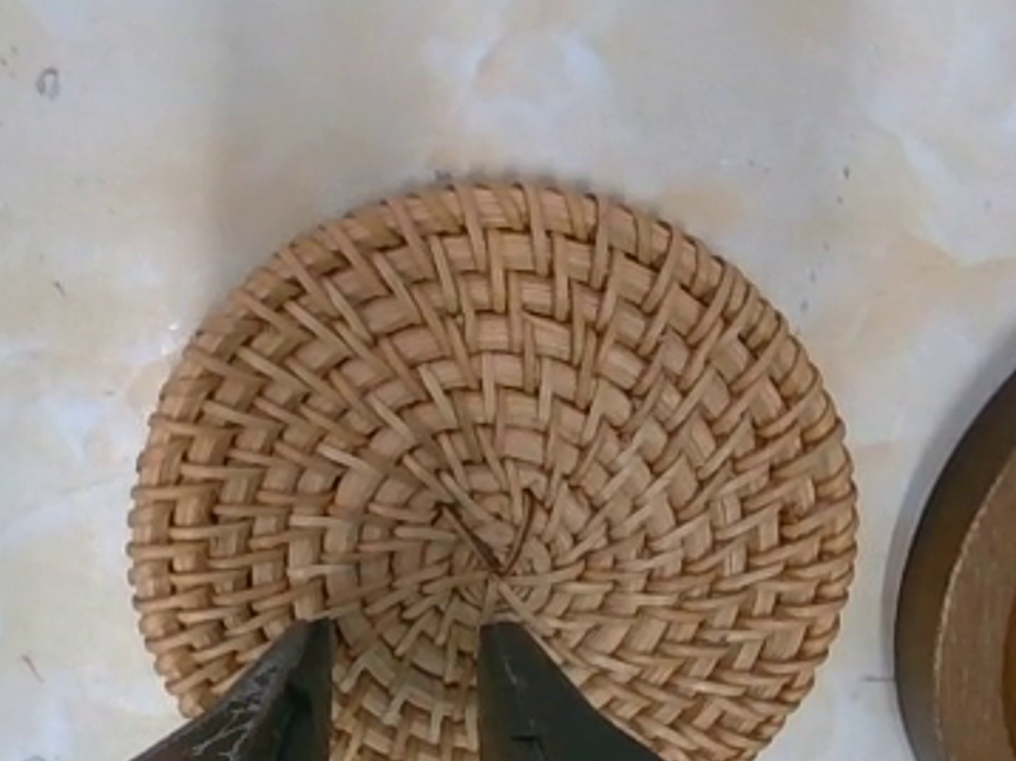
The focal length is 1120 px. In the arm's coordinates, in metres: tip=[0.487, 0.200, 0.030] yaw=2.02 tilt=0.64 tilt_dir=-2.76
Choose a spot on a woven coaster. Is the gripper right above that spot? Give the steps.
Woven coaster: at (489, 441)
Spot straight below the gripper: (402, 619)
Offset right in the picture ≈ 0.011 m
Offset up in the picture ≈ 0.025 m
Picture right, in the arm's axes = (cos(yaw), sin(yaw)) = (cos(2.02), sin(2.02)) = (-0.434, 0.901)
Picture up, in the arm's axes = (-sin(yaw), cos(yaw)) = (-0.901, -0.434)
Move = offset right × picture right + offset up × picture up = 0.011 × (-0.434, 0.901) + 0.025 × (-0.901, -0.434) = (-0.027, -0.001) m
Goal = tip + move = (0.487, 0.200) + (-0.027, -0.001) = (0.460, 0.199) m
Distance to move = √((-0.027)² + (-0.001)²) = 0.027 m
Lined up (within 0.02 m)? 0.027 ≥ 0.02, so no
